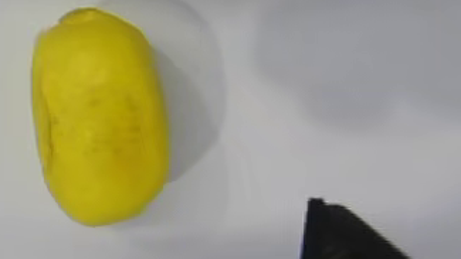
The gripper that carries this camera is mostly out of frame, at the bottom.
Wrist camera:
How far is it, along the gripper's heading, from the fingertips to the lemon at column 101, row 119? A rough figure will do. 8cm
